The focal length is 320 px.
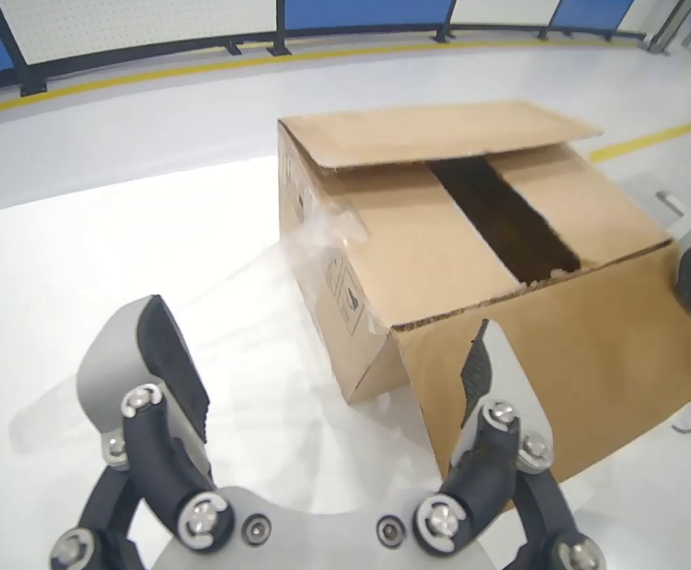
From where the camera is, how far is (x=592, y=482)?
31.6cm

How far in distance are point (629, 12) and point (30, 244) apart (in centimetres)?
560.6

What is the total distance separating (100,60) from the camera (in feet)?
5.565

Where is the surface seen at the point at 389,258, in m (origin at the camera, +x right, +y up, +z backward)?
(0.030, 0.018, -0.219)

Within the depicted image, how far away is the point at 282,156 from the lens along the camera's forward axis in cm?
31.0

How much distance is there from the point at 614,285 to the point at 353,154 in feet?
0.714

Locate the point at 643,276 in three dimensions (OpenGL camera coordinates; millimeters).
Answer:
(237, 7, -258)

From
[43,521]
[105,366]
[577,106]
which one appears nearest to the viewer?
[105,366]

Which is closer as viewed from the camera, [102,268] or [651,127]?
[102,268]

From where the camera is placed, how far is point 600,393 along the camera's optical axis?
0.702ft

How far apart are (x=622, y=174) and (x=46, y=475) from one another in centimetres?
268.9

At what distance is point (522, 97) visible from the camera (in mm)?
2346

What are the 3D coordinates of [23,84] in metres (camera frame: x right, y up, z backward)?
(-1.725, 1.088, -1.541)

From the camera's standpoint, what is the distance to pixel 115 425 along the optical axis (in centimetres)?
6.5

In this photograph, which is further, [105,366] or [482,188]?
[482,188]

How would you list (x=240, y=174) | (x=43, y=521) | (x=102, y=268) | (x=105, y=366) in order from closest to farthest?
(x=105, y=366) < (x=43, y=521) < (x=102, y=268) < (x=240, y=174)

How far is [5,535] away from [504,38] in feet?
13.557

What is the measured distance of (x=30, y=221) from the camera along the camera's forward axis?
378mm

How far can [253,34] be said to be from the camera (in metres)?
2.024

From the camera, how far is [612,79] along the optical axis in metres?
3.012

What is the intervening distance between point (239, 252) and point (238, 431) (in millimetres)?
221

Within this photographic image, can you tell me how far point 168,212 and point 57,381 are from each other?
0.808 ft

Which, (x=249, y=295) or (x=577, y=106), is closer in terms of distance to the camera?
(x=249, y=295)
